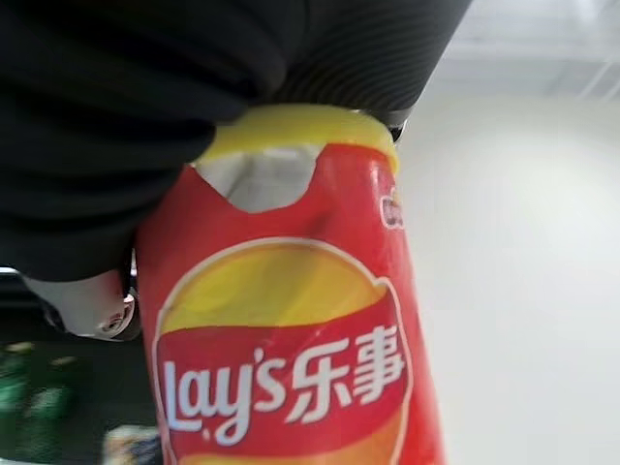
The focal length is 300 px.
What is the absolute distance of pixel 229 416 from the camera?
0.07 m

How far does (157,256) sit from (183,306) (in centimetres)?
1.5

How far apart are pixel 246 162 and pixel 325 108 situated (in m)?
0.02

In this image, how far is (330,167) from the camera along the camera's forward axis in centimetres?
7.5

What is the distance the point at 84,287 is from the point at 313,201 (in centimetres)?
7.1

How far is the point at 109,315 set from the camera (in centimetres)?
10.4

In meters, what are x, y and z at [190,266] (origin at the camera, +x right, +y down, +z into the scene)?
(-0.025, 0.005, 0.075)

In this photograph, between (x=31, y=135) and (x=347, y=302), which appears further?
(x=347, y=302)

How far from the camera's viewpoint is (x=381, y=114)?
8.3 centimetres

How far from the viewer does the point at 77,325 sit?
4.08 inches

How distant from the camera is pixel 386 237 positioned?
79mm

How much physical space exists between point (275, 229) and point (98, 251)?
1.81 inches

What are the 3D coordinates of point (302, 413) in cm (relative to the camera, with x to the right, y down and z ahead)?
(0.2, 4.1, 7.6)

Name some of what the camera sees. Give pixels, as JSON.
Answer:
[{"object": "can", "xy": [292, 368]}]

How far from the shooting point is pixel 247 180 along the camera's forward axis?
0.07m

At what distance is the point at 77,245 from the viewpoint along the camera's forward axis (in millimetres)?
74
